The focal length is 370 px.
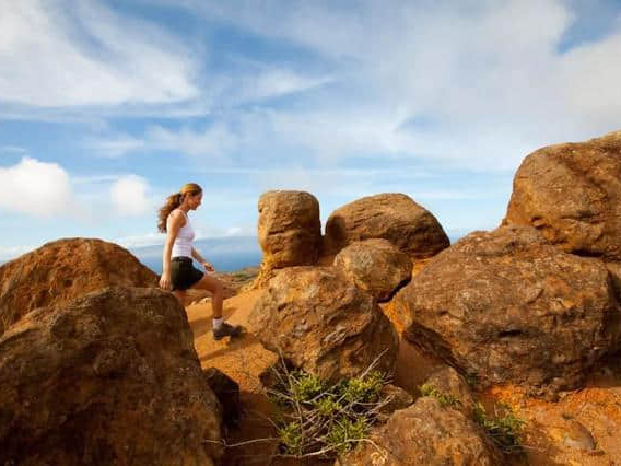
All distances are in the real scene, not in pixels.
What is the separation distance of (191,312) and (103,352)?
8.49 m

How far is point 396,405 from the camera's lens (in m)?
5.05

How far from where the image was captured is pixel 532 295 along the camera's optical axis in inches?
252

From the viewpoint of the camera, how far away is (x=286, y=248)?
1426 centimetres

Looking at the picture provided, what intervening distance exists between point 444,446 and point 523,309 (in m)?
3.42

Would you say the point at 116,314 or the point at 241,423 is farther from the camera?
the point at 241,423

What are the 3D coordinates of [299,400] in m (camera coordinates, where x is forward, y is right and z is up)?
(4.92, -0.15, -2.25)

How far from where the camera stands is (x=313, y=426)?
181 inches

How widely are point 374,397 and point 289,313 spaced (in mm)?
1663

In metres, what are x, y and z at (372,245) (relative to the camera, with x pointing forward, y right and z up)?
(10.32, 1.75, -0.36)

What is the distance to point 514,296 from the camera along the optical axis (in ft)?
21.2

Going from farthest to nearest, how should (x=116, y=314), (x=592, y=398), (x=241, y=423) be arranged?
(x=592, y=398) > (x=241, y=423) > (x=116, y=314)

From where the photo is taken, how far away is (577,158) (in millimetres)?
9649

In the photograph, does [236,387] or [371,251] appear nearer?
[236,387]

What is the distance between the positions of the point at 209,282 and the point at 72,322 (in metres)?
3.63

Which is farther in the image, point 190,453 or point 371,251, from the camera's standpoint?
point 371,251

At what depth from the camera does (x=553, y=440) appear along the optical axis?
536cm

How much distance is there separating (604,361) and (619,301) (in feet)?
4.86

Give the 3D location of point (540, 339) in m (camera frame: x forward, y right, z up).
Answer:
(6.15, 3.92, -1.82)

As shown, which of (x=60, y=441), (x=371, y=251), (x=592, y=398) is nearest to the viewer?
(x=60, y=441)

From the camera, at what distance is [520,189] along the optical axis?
10.1 meters

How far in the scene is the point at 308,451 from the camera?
4.65 meters

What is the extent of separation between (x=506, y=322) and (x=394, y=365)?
220cm
